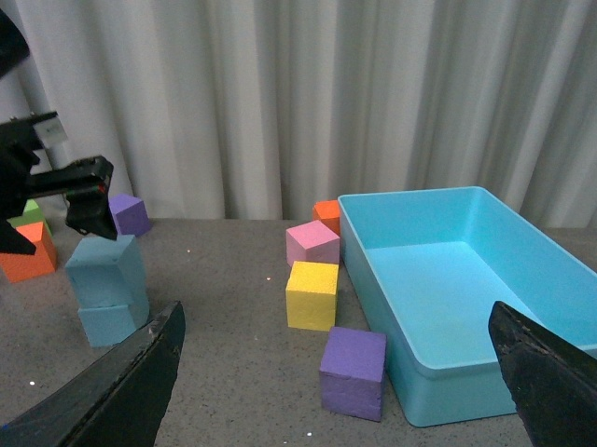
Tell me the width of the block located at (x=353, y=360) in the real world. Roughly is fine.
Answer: Roughly 6 cm.
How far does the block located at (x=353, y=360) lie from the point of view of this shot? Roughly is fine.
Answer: The camera is 36 cm from the block located at (x=353, y=360).
